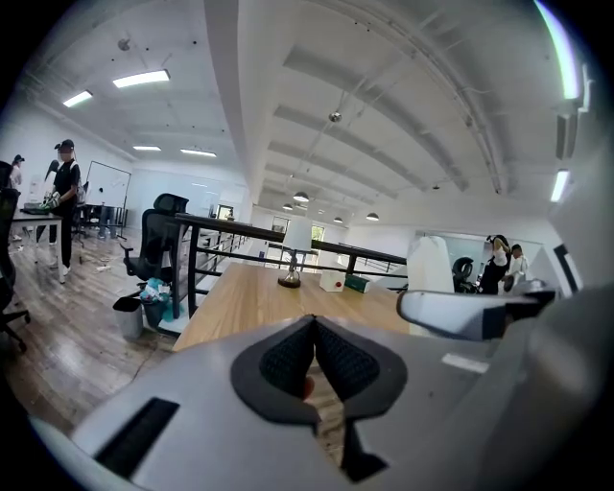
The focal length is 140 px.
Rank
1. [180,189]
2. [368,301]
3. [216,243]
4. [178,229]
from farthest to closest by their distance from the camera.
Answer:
[180,189] → [216,243] → [178,229] → [368,301]

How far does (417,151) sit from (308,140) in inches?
113.52

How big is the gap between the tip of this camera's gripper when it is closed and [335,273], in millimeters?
756

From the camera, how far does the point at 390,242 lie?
566.8 centimetres

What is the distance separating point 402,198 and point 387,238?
1.77 metres

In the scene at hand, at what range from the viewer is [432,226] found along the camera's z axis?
4.34 m

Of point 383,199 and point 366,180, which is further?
point 383,199

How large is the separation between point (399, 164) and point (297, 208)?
14.607ft

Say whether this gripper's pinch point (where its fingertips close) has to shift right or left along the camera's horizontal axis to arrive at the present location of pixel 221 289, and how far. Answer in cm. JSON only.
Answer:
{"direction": "left", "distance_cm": 37.5}

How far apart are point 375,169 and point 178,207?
497.6 centimetres

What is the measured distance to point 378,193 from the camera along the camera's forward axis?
5.36 m

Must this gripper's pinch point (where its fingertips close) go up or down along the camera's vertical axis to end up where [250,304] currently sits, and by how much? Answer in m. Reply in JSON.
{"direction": "down", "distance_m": 0.169}

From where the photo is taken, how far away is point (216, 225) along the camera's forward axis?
3.173 ft

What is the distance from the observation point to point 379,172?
13.717ft

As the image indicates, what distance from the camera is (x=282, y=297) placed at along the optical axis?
0.62m

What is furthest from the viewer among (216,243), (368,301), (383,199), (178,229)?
(383,199)

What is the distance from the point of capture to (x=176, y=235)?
2.933ft

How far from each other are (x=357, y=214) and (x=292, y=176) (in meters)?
3.56

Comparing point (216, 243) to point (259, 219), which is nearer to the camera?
point (216, 243)

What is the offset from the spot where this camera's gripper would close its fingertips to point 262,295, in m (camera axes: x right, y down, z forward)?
(-0.206, 0.165, 0.478)

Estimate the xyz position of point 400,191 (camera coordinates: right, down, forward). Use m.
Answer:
(3.623, -2.125, 4.967)

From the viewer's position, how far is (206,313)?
367 mm

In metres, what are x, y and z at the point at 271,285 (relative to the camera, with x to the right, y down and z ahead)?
(-0.191, 0.211, 0.731)

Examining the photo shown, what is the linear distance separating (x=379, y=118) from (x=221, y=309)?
377.8cm

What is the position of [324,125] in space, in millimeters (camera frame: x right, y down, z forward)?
(394, -2921, 2920)

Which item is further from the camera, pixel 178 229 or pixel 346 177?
pixel 346 177

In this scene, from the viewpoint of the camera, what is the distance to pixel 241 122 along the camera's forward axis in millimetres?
1291
